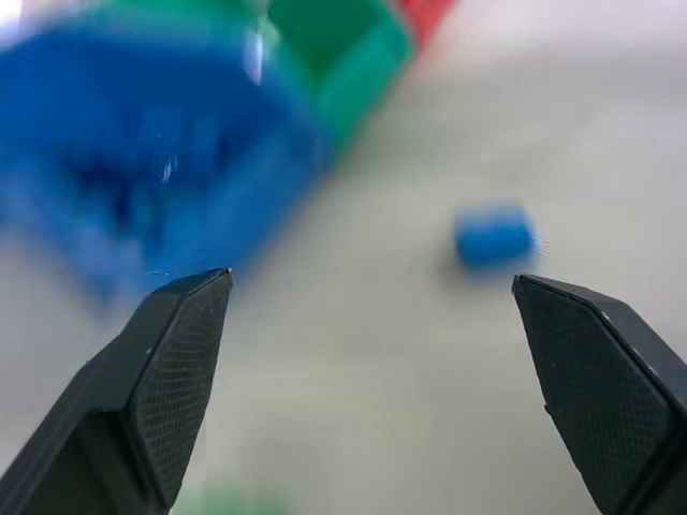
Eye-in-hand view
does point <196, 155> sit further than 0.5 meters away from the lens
no
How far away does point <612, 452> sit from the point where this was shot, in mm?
66 millimeters
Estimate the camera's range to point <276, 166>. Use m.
0.20 meters
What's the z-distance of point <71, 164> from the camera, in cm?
25 centimeters
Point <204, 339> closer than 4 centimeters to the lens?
no
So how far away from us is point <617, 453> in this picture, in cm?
6 centimeters
